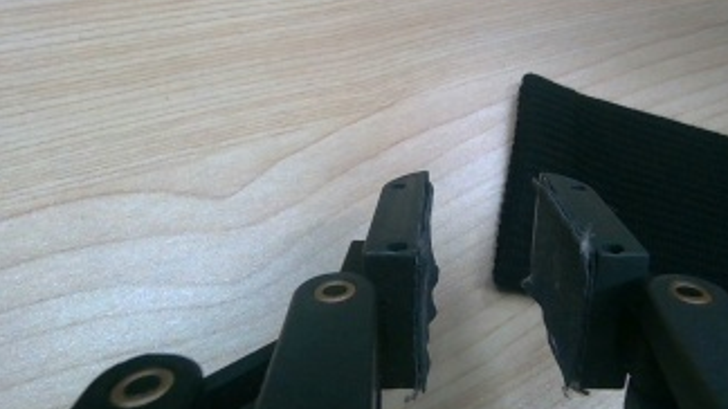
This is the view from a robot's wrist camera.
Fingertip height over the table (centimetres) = 2.3
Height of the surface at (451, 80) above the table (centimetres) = 0.0
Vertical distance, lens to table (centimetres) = 12.3
